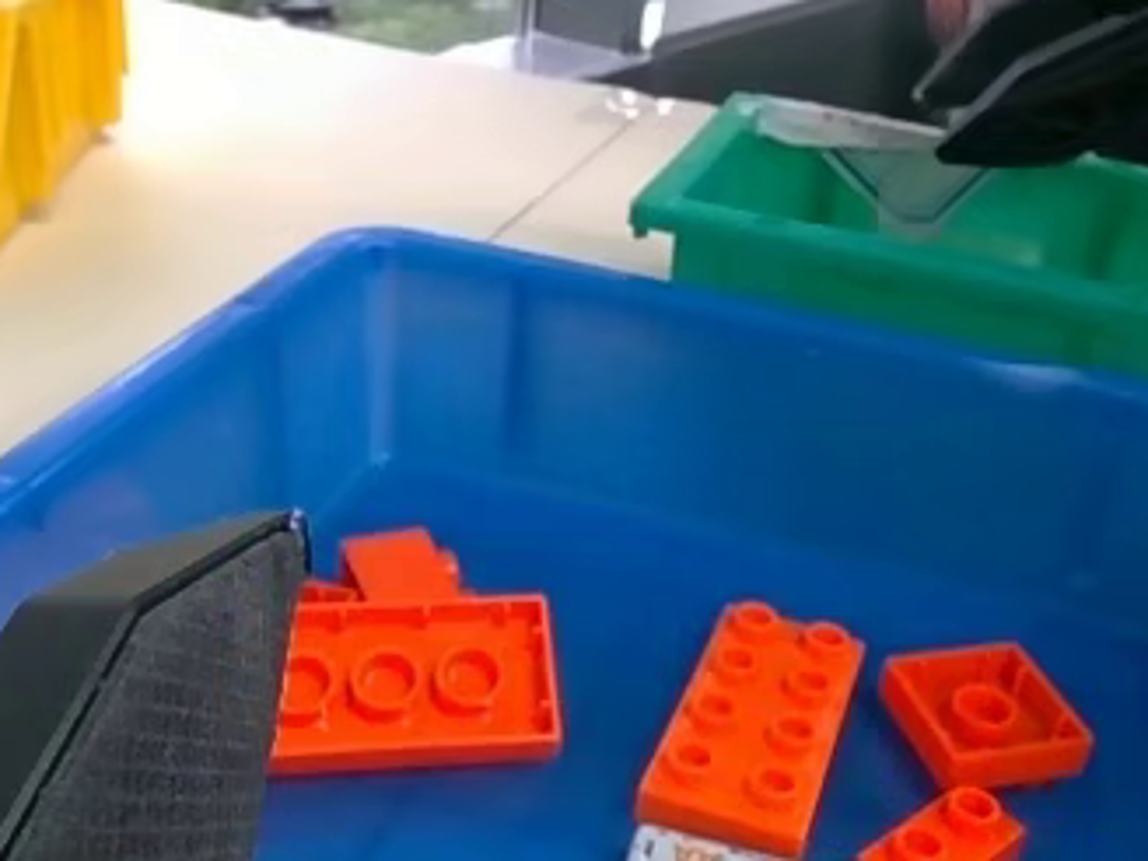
Side to side, the width of the brick at x=754, y=722 is about 0.03 metres.
The brick at x=754, y=722 appears at a camera distance of 0.26 metres.
